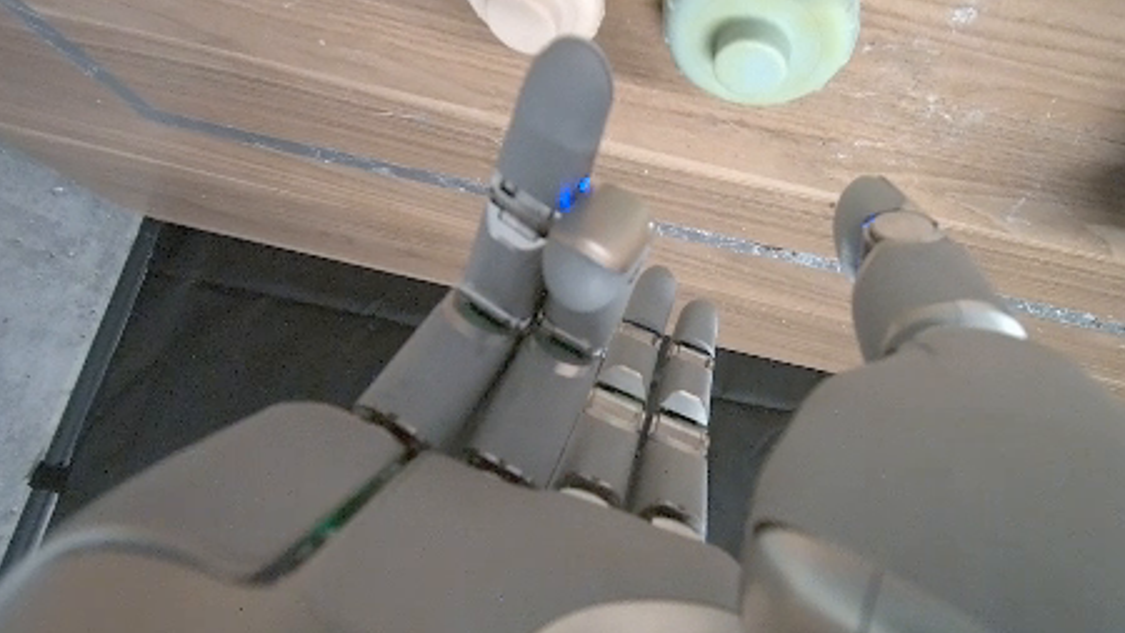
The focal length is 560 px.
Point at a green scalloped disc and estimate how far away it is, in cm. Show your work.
Pixel: (763, 3)
Opposite edges: (663, 10), (858, 10)
Apparent size = 858 - 663 = 195 px
True size ~ 5.9 cm
Distance from the camera = focal length * true size / apparent size = 560 * 5.9 / 195 = 16.9 cm
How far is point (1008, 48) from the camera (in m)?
0.18
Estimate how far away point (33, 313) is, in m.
0.53
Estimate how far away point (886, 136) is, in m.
0.24
